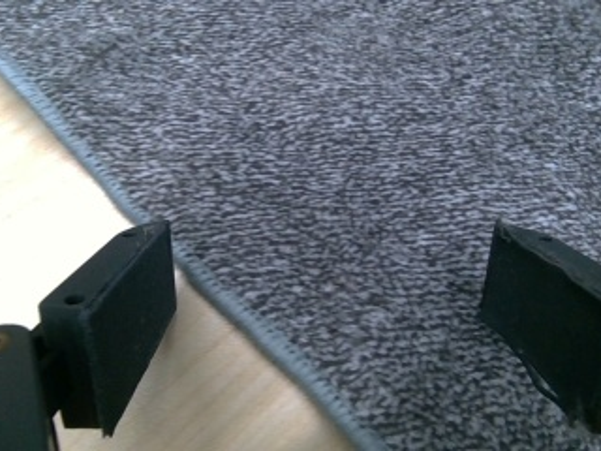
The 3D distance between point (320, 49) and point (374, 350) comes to 0.095 metres.
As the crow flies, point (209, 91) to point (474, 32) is 0.091 metres.
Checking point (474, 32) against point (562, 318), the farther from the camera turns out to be point (474, 32).
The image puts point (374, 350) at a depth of 0.087 metres.
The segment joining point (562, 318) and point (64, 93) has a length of 0.145 metres.
